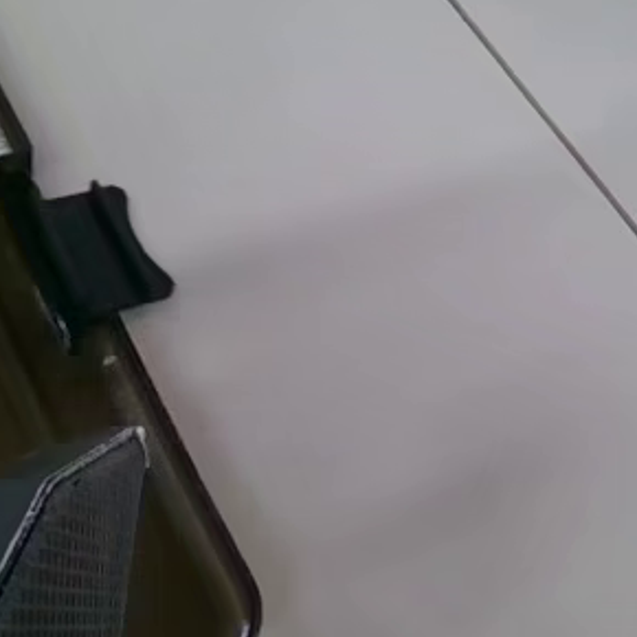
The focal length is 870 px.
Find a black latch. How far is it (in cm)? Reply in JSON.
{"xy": [93, 271], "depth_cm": 20.0}
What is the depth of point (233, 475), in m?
0.190
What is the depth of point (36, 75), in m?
0.226
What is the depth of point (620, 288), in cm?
25.3
